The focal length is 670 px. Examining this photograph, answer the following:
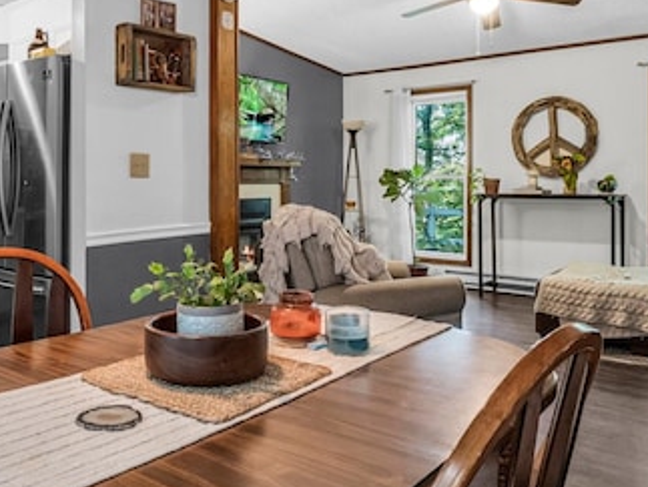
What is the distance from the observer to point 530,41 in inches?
256

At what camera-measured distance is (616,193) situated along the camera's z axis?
253 inches

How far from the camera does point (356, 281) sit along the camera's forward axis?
12.6 ft

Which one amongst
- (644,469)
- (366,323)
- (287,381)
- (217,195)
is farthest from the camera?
(217,195)

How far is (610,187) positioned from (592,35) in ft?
4.57

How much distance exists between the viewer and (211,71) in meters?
3.73

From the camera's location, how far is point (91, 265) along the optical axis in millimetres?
3161

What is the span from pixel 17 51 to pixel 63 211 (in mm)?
2335

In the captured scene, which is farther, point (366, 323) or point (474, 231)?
point (474, 231)

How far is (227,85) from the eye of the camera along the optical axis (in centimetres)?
378

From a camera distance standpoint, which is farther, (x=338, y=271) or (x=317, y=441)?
(x=338, y=271)

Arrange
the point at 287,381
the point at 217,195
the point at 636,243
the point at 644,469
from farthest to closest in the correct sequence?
the point at 636,243, the point at 217,195, the point at 644,469, the point at 287,381

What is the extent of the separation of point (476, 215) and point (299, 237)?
3819 millimetres

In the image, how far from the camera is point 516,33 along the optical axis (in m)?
6.29

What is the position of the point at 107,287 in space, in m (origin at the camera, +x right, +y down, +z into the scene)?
(-1.08, 0.22, 3.24)

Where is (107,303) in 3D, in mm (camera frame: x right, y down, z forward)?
(-1081, 295, 3260)

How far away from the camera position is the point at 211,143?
12.4 ft

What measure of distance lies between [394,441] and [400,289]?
270 cm

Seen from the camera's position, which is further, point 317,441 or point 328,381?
point 328,381

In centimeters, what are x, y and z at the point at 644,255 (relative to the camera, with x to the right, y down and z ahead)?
(282, 8, 638)

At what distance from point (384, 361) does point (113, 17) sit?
2435 mm

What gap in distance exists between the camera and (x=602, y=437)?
319cm

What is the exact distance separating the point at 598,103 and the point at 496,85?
99cm
